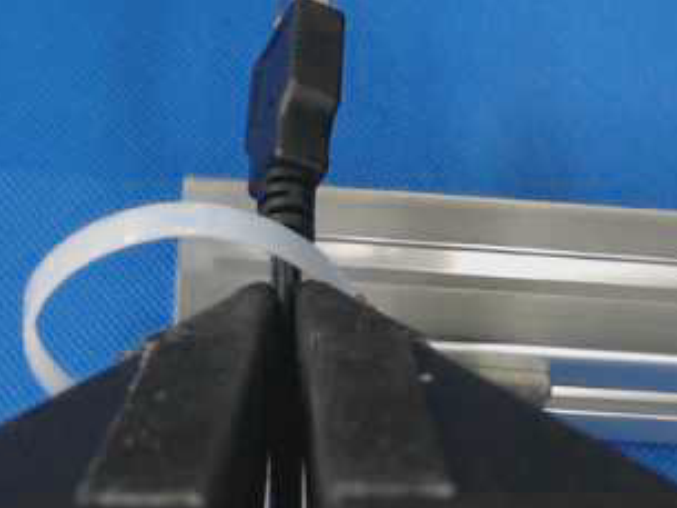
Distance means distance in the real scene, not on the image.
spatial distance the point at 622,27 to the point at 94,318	13.3 centimeters
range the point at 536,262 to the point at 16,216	9.5 centimeters
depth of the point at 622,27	31.0 centimeters
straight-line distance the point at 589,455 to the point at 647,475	0.5 centimeters
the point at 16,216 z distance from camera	26.1 centimeters
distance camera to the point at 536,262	22.8 centimeters
